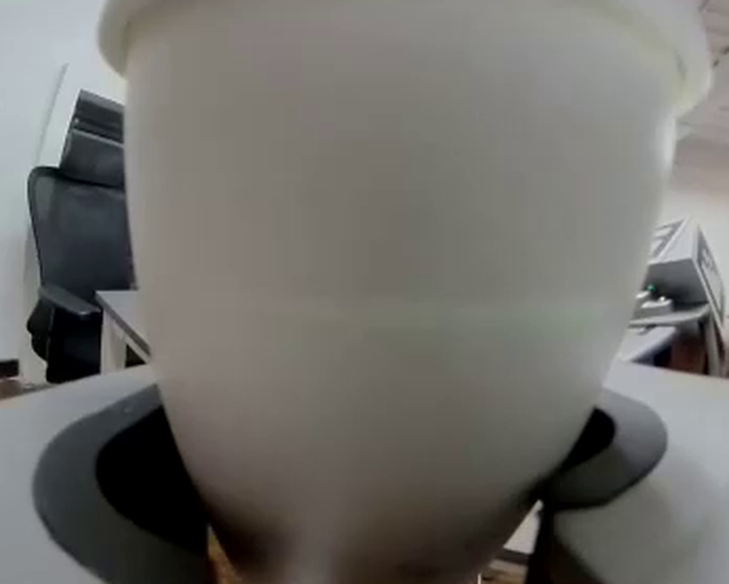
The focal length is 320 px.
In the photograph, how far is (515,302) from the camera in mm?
76

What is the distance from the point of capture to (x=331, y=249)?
0.07m

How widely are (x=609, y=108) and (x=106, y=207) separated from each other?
1.41 meters

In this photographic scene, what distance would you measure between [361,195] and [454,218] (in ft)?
0.07

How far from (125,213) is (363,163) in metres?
1.42

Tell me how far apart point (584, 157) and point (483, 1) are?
0.04 m

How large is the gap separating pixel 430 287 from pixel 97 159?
1.34m

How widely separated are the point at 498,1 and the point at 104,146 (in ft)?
4.52

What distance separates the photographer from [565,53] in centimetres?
5.3

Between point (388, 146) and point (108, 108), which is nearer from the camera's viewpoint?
point (388, 146)

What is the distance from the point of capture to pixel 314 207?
6.5 cm

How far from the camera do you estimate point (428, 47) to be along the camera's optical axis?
0.164 feet

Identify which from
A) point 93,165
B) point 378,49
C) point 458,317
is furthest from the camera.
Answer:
point 93,165

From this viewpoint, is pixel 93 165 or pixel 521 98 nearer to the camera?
pixel 521 98

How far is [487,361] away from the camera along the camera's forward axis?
0.08 m

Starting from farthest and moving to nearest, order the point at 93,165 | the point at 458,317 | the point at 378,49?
1. the point at 93,165
2. the point at 458,317
3. the point at 378,49

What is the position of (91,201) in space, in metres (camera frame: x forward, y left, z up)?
(0.911, 0.998, 0.261)

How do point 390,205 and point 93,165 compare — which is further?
point 93,165

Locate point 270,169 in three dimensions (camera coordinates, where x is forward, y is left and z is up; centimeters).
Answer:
(6.3, 2.1, 2.6)

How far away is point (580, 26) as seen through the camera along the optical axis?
0.163 ft

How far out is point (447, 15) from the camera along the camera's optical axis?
0.05m

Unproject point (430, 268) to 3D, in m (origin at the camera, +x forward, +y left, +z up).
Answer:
(0.070, -0.015, 0.005)

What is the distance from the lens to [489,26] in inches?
1.93
